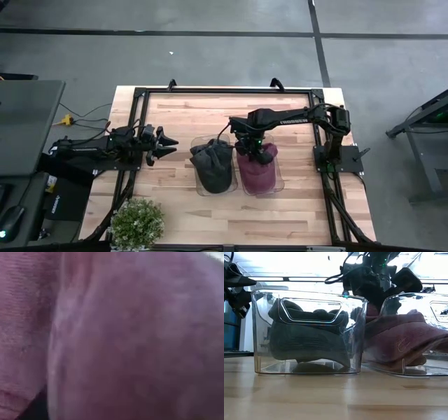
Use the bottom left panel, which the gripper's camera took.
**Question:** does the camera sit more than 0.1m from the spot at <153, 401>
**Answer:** no

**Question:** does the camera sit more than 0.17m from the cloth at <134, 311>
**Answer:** no

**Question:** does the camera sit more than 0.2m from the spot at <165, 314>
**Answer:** no

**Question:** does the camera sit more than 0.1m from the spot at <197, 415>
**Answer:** no

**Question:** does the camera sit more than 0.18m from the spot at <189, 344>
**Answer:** no

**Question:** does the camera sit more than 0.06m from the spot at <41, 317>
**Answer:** yes

